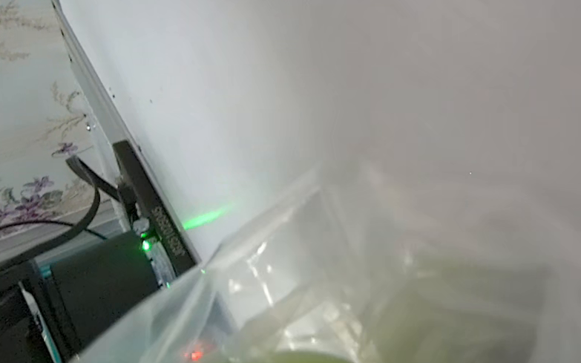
How far back from the lens is the spot at pixel column 38, row 174, in centimetres?
70
What's the difference between how far the spot at pixel column 15, row 213 is and how far the spot at pixel column 133, row 136 is from the camera, in centimetres?
34
The spot at pixel column 66, row 176 is how far from the camera, in centimetres?
71
